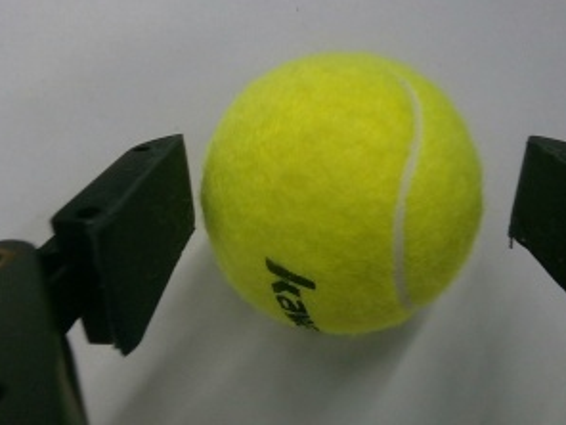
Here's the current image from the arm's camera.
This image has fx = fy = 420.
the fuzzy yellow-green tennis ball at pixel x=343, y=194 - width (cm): 5.2
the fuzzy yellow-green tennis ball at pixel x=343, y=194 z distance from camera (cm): 7.1
